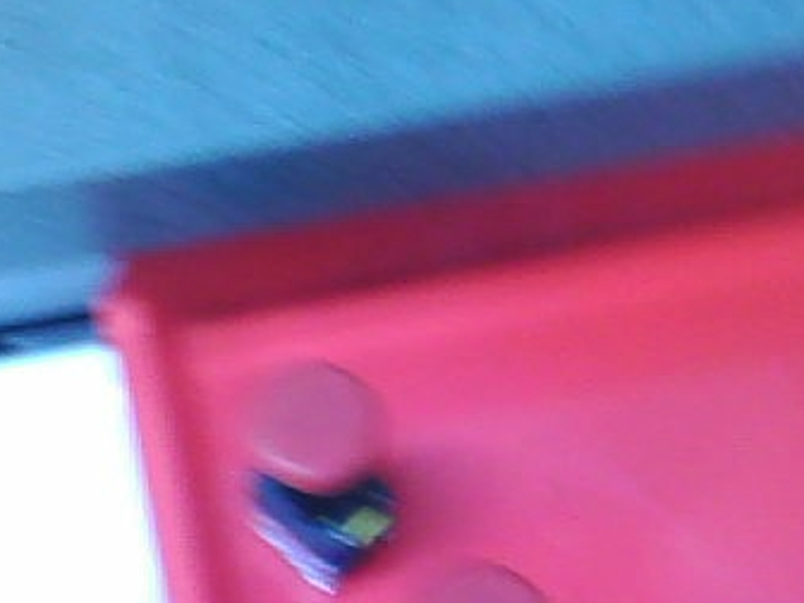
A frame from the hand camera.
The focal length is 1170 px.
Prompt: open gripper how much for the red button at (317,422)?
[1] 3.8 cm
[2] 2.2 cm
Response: 1

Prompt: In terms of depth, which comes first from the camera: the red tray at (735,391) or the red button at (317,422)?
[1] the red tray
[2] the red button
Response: 2

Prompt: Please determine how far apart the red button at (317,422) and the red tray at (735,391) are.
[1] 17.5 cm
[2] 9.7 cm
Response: 1

